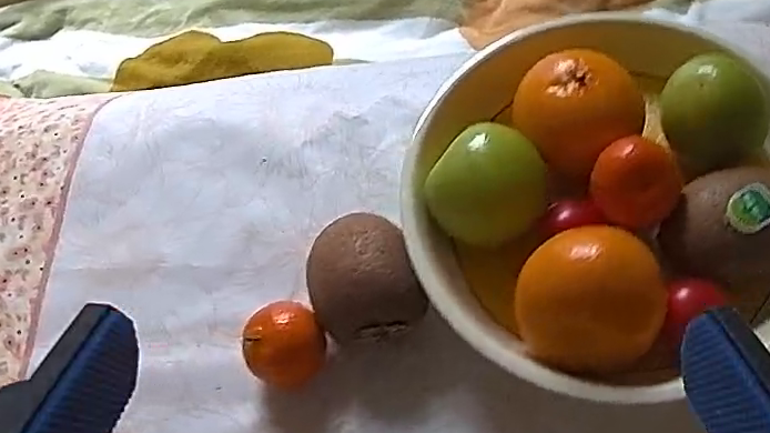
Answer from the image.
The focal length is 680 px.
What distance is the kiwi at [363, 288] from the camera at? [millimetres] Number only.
267
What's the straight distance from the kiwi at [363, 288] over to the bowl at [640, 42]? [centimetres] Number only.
19.1
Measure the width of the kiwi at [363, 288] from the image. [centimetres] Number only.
4.4
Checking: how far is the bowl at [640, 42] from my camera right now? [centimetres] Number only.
33.9
